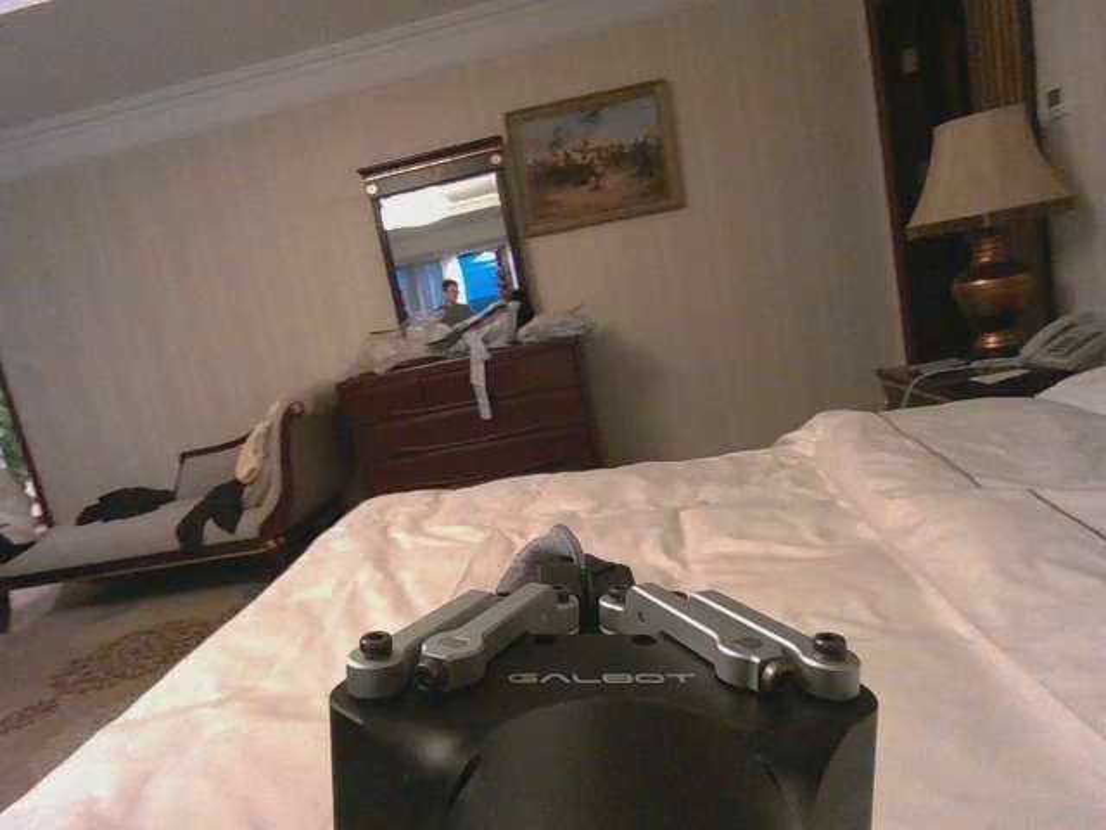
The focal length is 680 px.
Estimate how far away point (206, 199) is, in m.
3.645
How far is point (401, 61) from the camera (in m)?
3.428
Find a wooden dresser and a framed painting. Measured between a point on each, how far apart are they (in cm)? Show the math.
Wooden dresser: pixel (420, 436), depth ≈ 322.7 cm
Framed painting: pixel (593, 156), depth ≈ 340.3 cm
Difference across the image ≈ 163.7 cm
Depth difference = 340.3 - 322.7 = 17.6 cm
Straight-line distance = √(difference across the image² + depth difference²) = √(163.7² + 17.6²) = 164.6 cm
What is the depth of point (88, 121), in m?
3.627
